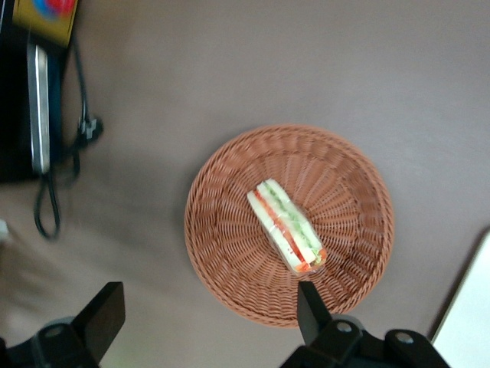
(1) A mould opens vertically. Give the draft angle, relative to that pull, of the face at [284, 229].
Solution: approximately 47°
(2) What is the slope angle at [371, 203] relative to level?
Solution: approximately 61°
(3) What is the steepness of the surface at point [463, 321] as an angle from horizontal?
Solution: approximately 0°
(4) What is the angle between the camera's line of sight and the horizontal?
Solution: approximately 80°
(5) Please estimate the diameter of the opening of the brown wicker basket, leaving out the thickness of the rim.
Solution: approximately 0.275 meters
